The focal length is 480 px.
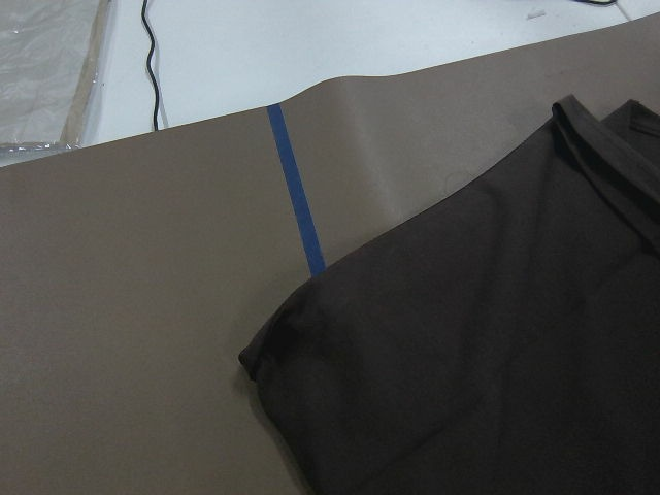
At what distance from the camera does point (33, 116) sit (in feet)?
1.59

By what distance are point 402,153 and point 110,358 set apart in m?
0.23

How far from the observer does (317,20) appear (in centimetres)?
54.4

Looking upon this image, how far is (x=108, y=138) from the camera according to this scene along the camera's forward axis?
48.6 cm

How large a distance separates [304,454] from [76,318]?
0.533 feet

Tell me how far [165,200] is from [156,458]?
0.16m

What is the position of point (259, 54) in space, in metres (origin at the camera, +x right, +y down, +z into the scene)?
(-0.078, -0.215, 0.525)

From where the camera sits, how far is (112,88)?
0.51 metres

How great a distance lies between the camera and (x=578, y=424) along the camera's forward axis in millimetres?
252

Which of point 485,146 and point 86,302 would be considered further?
point 485,146

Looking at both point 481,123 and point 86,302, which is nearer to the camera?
point 86,302

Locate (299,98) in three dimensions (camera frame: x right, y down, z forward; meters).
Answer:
(-0.023, -0.113, 0.358)

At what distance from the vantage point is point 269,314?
289mm

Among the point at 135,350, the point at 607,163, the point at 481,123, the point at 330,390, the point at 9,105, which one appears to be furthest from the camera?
the point at 9,105

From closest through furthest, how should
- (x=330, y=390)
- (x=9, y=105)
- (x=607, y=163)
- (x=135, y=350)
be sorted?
(x=330, y=390) → (x=135, y=350) → (x=607, y=163) → (x=9, y=105)

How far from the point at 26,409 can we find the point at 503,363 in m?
0.27

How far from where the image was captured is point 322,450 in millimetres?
247

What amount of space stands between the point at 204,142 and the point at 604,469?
315mm

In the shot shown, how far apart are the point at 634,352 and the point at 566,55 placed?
0.23 m

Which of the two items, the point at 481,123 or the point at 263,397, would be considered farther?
the point at 481,123

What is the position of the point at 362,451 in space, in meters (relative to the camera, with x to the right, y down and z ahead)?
(0.017, 0.104, 0.248)

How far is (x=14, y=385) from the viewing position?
27.8cm

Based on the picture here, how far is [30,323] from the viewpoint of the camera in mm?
294
